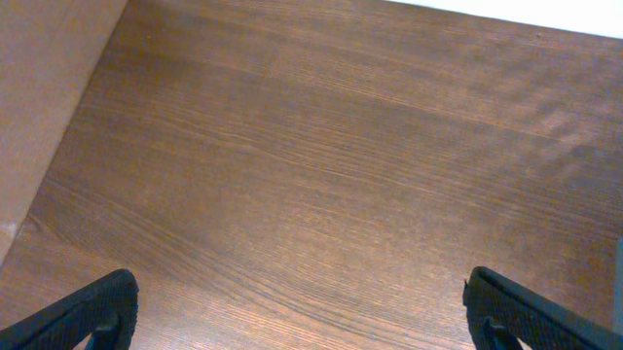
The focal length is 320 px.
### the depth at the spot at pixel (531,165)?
35.8 centimetres.

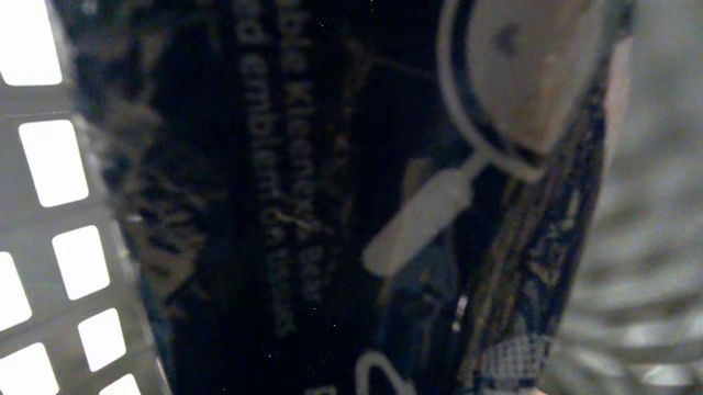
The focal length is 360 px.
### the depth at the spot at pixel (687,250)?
16.3 centimetres.

